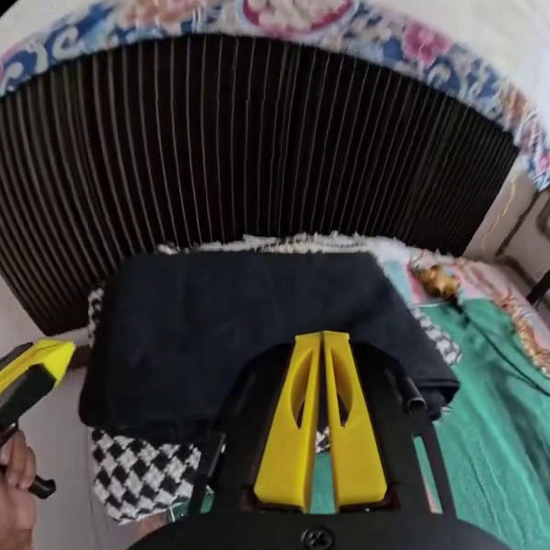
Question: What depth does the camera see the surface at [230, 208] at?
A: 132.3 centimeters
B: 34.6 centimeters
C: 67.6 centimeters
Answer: C

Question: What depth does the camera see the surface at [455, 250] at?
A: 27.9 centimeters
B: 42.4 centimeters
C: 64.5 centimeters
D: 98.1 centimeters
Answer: D

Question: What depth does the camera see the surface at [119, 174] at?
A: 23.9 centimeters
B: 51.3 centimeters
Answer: B

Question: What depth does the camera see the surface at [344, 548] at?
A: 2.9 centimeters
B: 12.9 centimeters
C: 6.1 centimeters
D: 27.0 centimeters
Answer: A

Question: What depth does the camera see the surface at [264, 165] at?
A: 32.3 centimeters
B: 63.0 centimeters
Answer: B

